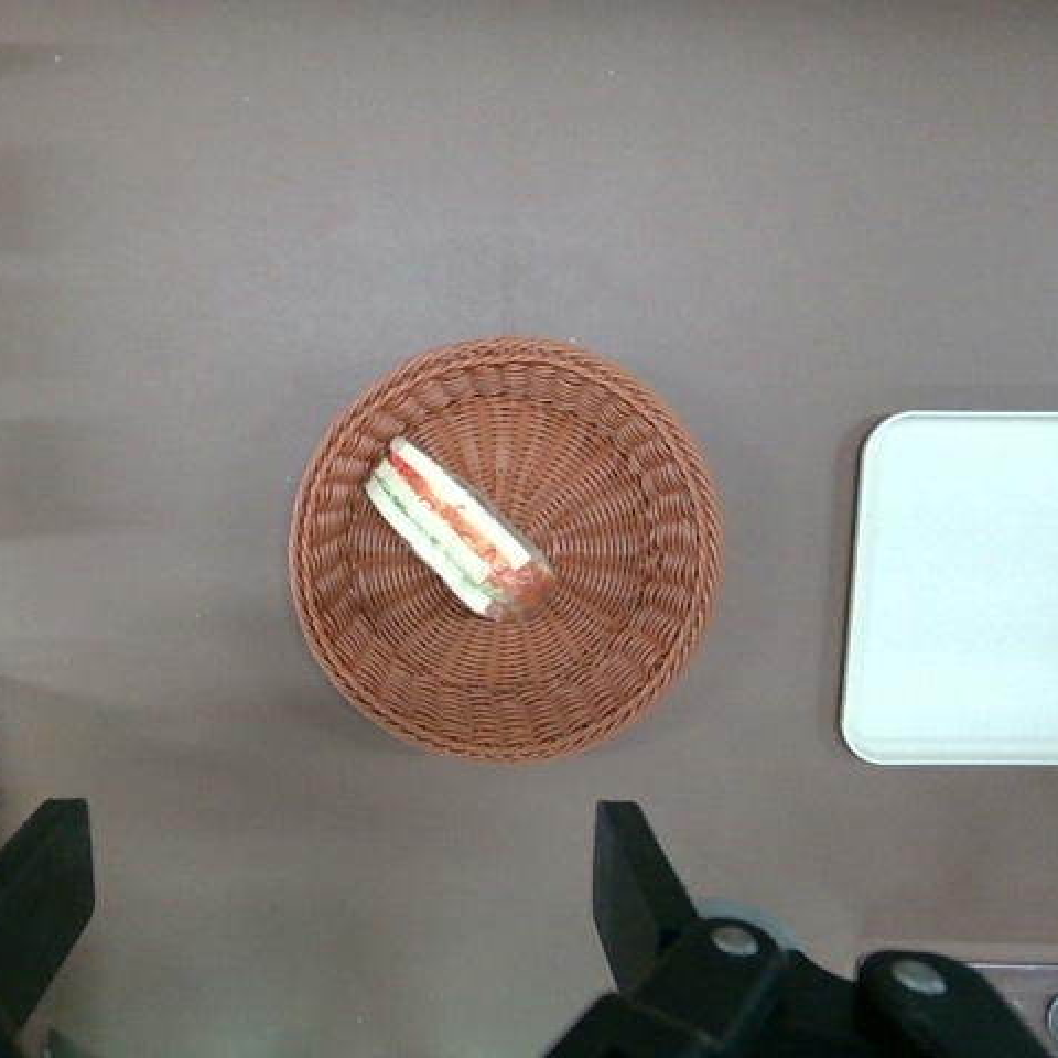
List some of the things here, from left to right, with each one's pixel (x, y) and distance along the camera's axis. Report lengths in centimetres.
1. packaged bread: [483, 558], 51.3 cm
2. brown wicker basket: [574, 448], 61.0 cm

